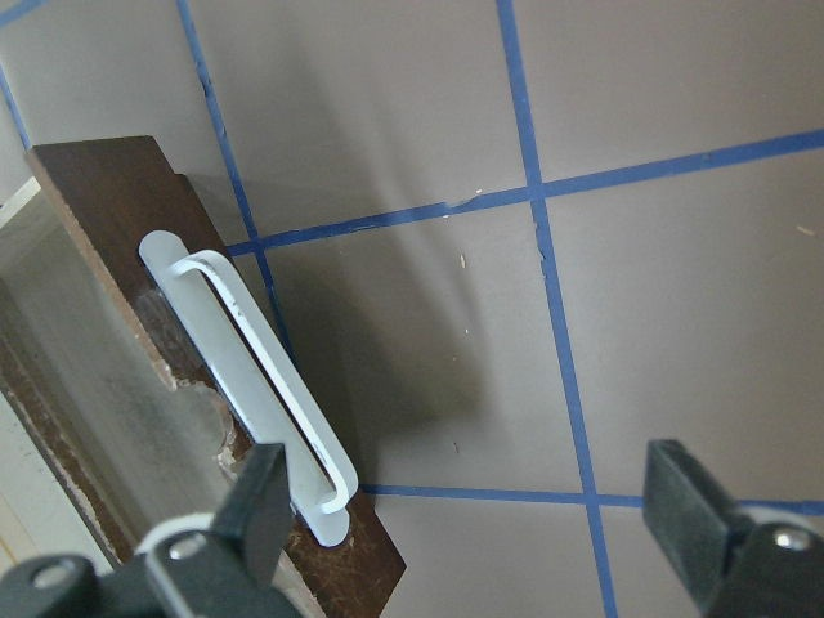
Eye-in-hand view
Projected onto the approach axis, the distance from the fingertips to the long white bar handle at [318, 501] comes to 16.4 cm.
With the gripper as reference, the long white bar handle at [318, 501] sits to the left.
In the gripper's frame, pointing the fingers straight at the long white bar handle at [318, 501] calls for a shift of 7.4 cm to the left and 10.9 cm down.
